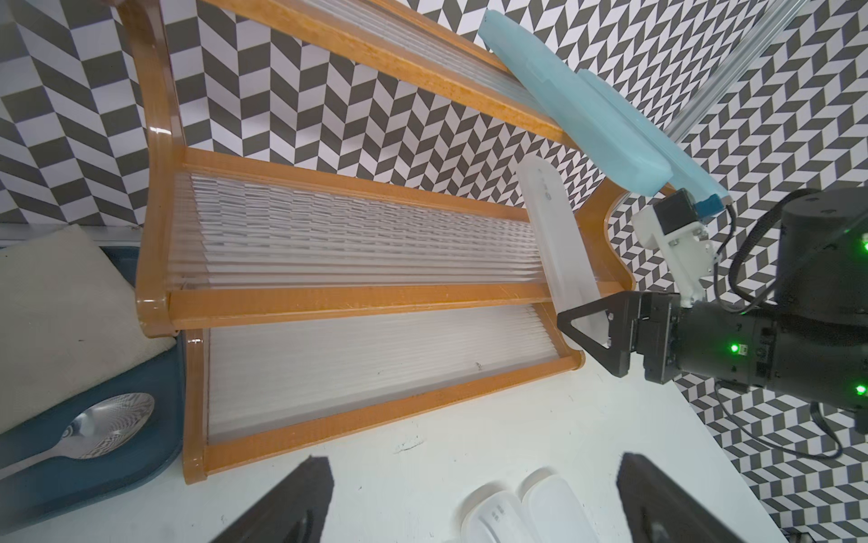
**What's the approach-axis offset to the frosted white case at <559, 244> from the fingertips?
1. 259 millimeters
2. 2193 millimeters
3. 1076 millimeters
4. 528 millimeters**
1

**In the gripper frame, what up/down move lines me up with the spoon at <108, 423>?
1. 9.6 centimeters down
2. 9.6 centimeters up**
1

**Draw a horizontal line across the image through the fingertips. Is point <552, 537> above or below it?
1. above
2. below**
2

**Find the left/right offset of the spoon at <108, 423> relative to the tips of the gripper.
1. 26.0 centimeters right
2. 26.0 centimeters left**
2

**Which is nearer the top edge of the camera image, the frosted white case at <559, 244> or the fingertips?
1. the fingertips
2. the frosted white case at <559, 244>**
2

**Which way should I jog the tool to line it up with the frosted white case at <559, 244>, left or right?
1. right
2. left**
1

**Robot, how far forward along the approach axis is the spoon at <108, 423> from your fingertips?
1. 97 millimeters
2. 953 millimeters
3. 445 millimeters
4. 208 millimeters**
1

